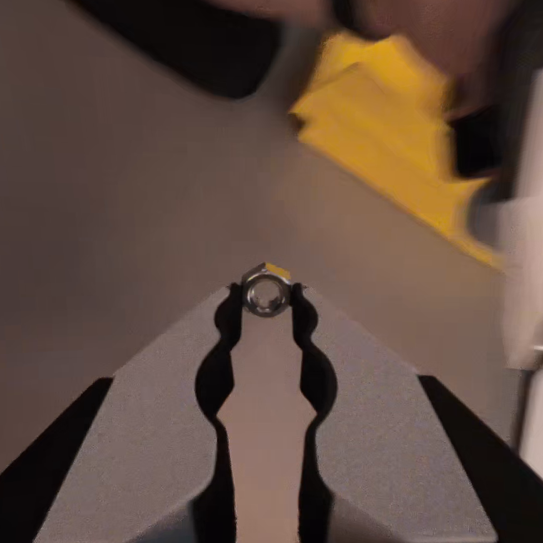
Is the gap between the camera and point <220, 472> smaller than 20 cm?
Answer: Yes
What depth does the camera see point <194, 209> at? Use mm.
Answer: Roughly 353 mm
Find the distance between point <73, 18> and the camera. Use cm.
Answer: Roughly 36.0 cm
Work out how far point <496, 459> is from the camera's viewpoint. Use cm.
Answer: Roughly 7.2 cm
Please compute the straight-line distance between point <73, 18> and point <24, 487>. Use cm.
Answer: Roughly 38.0 cm
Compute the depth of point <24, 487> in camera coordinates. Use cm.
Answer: Roughly 6.8 cm
